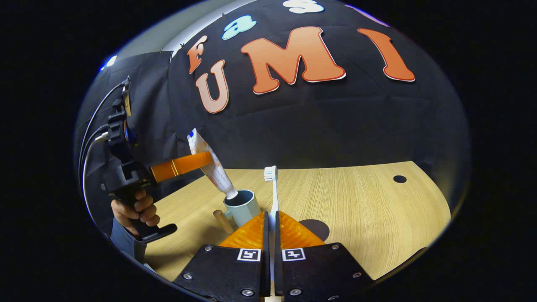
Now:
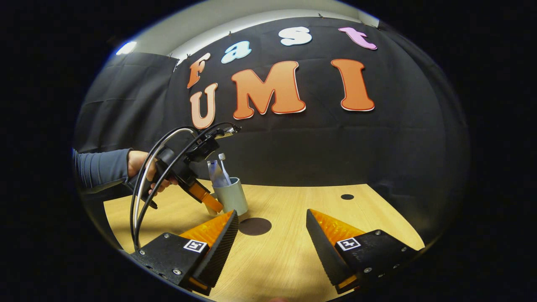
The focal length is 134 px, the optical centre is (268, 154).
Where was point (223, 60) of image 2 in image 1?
[224, 37]
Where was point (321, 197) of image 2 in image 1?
[374, 182]
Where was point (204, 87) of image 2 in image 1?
[209, 67]
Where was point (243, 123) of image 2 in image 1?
[268, 98]
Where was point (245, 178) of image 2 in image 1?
[281, 162]
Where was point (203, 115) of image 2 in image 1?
[215, 97]
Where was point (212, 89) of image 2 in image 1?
[219, 67]
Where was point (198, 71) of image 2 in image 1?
[198, 54]
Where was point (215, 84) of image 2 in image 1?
[222, 60]
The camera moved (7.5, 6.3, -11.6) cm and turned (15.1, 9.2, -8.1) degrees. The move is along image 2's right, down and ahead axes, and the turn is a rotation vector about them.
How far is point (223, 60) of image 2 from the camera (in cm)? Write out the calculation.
In image 1: (224, 37)
Lens distortion: too large to triangulate
Estimated depth ≈ 71.3 cm
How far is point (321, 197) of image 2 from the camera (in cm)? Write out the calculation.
In image 1: (374, 182)
Lens distortion: too large to triangulate
Estimated depth ≈ 48.6 cm
